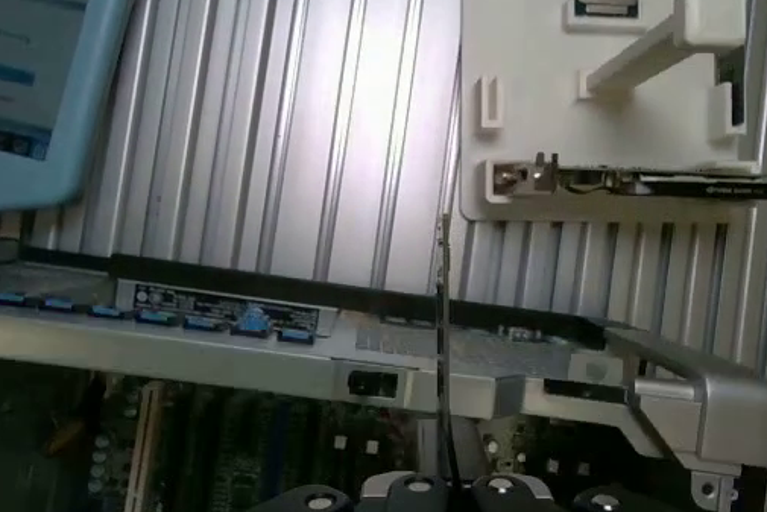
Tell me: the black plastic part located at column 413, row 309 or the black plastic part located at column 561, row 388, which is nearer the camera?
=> black plastic part located at column 561, row 388
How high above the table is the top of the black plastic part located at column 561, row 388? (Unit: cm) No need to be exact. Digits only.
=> 15
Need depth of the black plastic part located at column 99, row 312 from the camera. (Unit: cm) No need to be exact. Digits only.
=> 25
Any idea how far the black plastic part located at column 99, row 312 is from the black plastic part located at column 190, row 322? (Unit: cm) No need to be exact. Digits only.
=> 4
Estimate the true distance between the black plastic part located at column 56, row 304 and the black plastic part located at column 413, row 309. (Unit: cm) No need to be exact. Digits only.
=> 21
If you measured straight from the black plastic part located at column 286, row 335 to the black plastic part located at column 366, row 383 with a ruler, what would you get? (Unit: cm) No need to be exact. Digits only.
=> 5
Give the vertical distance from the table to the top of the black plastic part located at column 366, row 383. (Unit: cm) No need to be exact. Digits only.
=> 17
